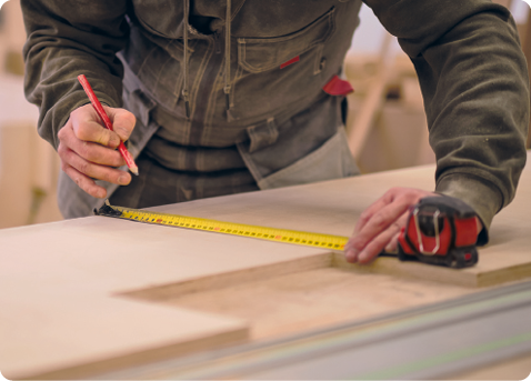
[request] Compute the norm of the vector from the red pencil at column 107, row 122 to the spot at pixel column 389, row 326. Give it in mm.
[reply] 515 millimeters
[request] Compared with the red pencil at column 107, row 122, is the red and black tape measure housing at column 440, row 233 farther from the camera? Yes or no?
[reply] no
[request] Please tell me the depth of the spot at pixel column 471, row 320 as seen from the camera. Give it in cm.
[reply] 81.7 centimeters
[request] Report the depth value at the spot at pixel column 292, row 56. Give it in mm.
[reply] 1342 millimeters
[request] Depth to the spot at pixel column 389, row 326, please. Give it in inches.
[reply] 31.8 inches
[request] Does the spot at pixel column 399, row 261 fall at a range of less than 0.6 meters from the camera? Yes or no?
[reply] no
